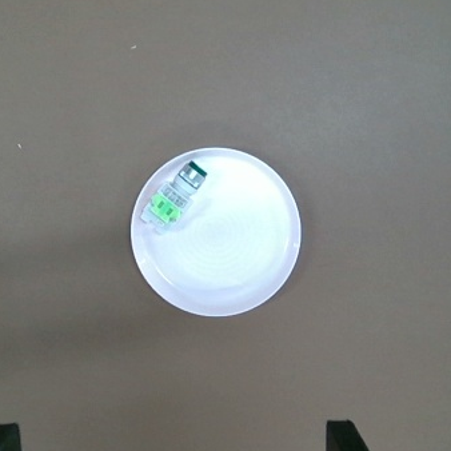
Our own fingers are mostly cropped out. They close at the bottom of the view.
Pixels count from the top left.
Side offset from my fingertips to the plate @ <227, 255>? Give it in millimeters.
Right: 36 mm.
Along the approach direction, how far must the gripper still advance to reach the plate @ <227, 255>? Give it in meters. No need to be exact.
About 0.42 m.
